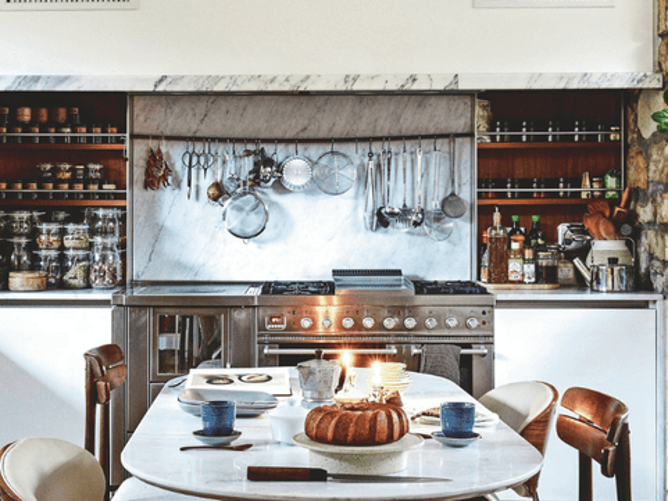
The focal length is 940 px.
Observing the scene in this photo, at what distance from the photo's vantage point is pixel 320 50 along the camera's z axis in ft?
14.1

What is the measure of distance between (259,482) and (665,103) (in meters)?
3.13

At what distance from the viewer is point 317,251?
465 cm

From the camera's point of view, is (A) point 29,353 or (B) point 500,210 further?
(B) point 500,210

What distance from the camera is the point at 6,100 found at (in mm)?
4484

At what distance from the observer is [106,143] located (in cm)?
456

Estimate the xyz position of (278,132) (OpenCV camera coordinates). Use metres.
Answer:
(-0.28, -0.58, 4.64)

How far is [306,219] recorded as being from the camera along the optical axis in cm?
464

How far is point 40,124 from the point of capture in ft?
14.5

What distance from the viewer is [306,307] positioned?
4.03 m

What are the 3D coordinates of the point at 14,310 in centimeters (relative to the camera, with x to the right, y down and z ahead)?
(-138, 26, 397)

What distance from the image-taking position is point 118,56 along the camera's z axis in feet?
13.8

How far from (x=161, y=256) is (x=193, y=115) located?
71cm

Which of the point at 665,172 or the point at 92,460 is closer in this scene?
the point at 92,460

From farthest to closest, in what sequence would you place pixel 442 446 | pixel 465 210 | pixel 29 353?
pixel 465 210, pixel 29 353, pixel 442 446

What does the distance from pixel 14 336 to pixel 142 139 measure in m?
1.17

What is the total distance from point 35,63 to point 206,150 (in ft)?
3.01

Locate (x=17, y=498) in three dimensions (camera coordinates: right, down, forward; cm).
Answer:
(-58, 46, 168)

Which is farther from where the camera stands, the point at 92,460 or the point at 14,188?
the point at 14,188

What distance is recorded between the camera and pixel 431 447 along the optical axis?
83.7 inches

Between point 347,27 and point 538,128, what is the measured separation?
1.07m

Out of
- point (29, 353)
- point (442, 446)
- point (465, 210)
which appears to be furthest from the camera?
point (465, 210)

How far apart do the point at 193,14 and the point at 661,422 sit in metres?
2.71
